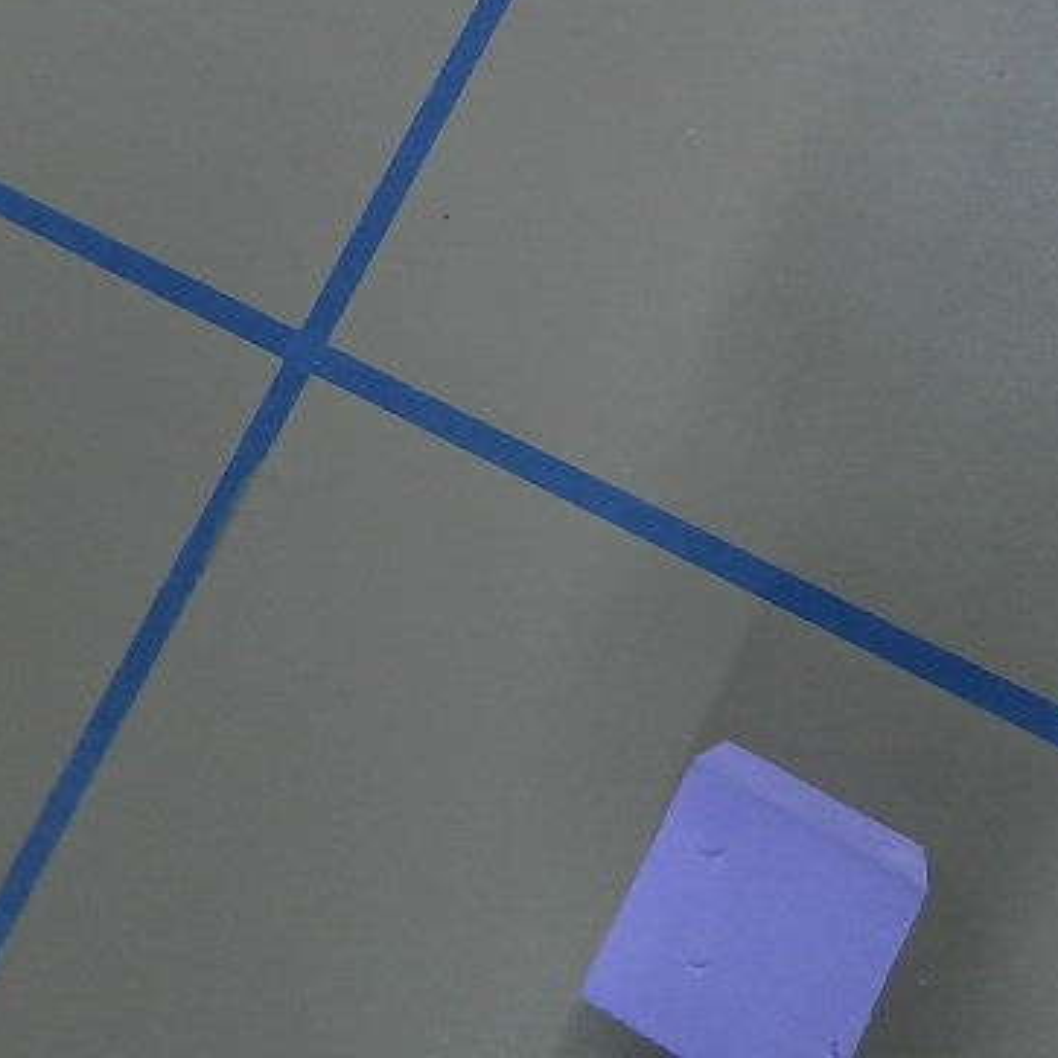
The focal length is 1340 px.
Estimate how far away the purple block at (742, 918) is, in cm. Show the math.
Actual span ≈ 6.2 cm
Edges: (638, 868), (884, 987)
Span in pixels = √((884 - 638)² + (987 - 868)²) = 273 px
Depth = focal length · actual span / span in pixels = 1340 · 6.2 / 273 = 30.4 cm
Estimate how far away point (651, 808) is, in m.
0.38
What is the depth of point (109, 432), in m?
0.43
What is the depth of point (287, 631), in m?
0.41
